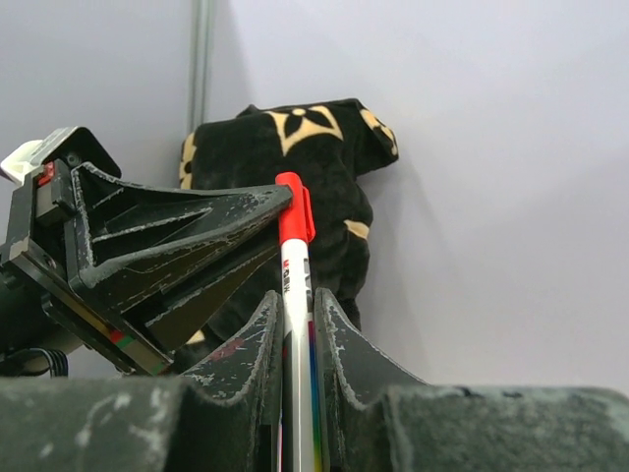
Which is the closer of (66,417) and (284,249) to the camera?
(66,417)

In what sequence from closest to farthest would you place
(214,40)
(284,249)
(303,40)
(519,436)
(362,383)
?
(519,436), (362,383), (284,249), (303,40), (214,40)

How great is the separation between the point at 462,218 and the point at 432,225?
52mm

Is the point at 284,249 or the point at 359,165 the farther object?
the point at 359,165

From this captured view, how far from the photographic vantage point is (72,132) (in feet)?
0.803

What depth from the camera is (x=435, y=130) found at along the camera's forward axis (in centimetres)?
73.3

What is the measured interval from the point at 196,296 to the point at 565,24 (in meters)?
0.710

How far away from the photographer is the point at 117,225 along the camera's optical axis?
196 mm

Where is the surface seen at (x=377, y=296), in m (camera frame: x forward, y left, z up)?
(0.818, -0.122, -0.116)

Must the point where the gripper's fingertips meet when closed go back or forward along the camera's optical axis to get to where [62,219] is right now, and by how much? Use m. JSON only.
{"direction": "forward", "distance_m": 0.033}

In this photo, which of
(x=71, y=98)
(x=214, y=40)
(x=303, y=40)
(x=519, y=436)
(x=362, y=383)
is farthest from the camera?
(x=214, y=40)

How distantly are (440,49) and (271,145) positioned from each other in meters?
0.330

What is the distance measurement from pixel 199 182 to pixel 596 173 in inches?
24.64

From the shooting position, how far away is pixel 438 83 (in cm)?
72.2

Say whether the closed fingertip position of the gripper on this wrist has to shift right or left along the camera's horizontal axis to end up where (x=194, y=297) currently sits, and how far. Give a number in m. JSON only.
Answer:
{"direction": "left", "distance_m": 0.046}

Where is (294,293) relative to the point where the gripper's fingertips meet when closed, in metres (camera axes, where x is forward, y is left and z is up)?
(-0.006, 0.003, 0.002)

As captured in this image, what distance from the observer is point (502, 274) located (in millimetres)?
710

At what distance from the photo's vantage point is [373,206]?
2.624 ft

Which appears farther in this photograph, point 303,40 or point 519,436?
point 303,40

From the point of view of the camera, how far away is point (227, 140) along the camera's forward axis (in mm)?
710

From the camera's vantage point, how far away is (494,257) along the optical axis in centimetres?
71.4

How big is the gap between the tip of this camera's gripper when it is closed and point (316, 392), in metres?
0.040

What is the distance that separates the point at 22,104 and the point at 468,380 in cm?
83.1

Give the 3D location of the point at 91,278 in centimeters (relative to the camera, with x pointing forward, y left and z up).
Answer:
(15.1, 8.0, -1.5)

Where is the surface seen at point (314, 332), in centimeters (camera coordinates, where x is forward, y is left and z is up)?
(12.8, 0.0, -2.9)

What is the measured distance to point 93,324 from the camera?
163 mm

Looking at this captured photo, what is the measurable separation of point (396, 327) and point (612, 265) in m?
0.365
